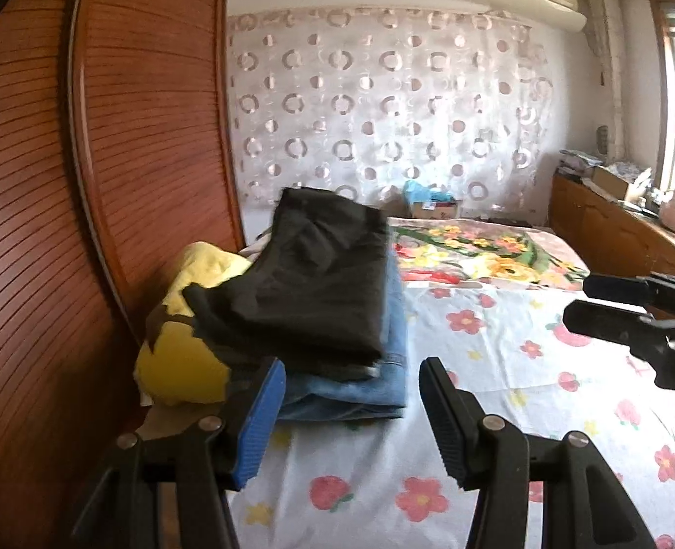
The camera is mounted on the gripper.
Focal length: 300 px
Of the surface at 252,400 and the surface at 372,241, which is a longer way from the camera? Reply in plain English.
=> Of the surface at 252,400 and the surface at 372,241, the one sitting further away is the surface at 372,241.
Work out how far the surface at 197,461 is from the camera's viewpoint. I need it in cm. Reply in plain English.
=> The camera's distance to the surface at 197,461 comes out to 5.8 centimeters.
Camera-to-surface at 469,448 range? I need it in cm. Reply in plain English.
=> Looking through the camera, the surface at 469,448 is about 6.5 centimeters away.
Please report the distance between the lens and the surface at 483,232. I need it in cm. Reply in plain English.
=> The depth of the surface at 483,232 is 131.2 centimeters.
